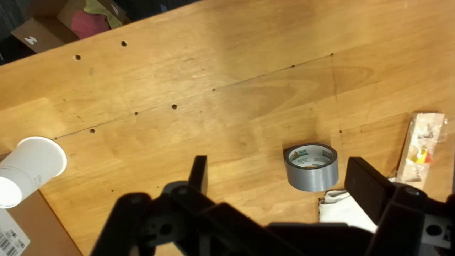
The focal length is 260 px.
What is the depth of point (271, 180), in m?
0.55
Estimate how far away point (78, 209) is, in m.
0.55
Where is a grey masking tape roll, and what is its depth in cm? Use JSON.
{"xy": [310, 157], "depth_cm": 49.2}
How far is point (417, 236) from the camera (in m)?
0.08
